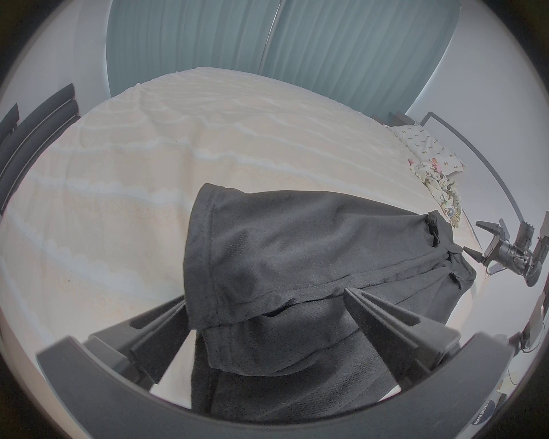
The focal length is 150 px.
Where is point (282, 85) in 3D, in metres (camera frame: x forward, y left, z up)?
(0.673, -0.047, 0.775)

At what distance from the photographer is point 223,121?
214 mm

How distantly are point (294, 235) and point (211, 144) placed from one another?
0.160 meters

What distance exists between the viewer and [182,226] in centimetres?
10.9

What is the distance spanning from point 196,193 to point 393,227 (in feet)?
0.775

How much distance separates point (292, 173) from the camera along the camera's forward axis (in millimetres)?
189

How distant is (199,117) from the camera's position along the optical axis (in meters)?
0.203

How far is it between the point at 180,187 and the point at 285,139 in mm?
187

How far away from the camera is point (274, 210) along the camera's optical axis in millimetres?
128

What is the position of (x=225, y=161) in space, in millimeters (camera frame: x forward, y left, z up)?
(166, 58, 70)

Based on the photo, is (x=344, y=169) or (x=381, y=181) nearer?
(x=344, y=169)

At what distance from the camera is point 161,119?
18.3 centimetres

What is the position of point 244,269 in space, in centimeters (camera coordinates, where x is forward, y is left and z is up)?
(9.5, 2.0, -3.4)

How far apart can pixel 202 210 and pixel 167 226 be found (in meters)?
0.033

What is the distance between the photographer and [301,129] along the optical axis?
27.9cm

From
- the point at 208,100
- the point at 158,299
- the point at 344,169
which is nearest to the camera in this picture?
the point at 158,299

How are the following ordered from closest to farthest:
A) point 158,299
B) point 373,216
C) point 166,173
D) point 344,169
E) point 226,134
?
1. point 158,299
2. point 166,173
3. point 373,216
4. point 226,134
5. point 344,169

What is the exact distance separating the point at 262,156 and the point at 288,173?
1.69 inches

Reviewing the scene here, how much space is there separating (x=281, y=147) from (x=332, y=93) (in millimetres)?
1525

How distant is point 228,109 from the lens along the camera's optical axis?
24.8cm

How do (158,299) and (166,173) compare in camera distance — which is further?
(166,173)

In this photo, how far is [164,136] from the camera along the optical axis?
6.26 inches

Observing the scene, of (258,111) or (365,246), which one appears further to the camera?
(258,111)
